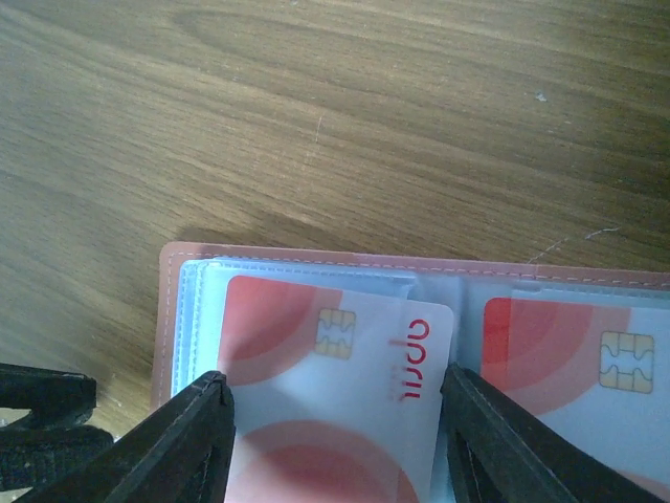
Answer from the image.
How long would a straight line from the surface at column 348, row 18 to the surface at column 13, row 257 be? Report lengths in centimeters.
Approx. 14.0 cm.

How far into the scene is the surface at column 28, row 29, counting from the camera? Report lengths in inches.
Approx. 5.8 in.

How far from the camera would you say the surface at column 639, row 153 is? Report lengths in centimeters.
Approx. 9.1 cm.

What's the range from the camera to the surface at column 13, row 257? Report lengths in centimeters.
Approx. 14.5 cm.

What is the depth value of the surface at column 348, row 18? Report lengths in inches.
Approx. 4.4 in.

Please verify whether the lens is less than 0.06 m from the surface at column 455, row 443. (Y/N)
N.

